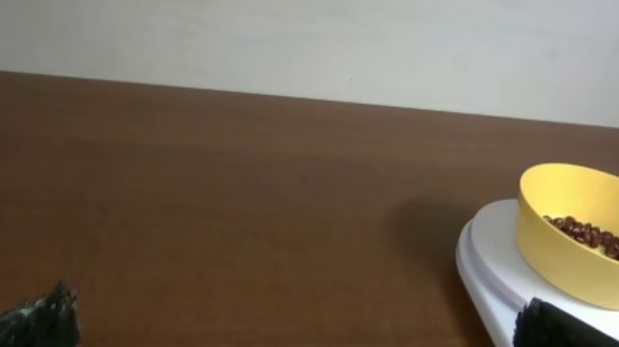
[request] In the left-right direction, how far is the pale-yellow bowl located at (568, 190) from the fingers? Answer in centimetres. Round it. Digits only. Positive means left.
[reply] -21
[request] How much farther forward along the approach axis is the pale-yellow bowl located at (568, 190) than the fingertips? Answer in centimetres. Round it. Digits only.
[reply] 25
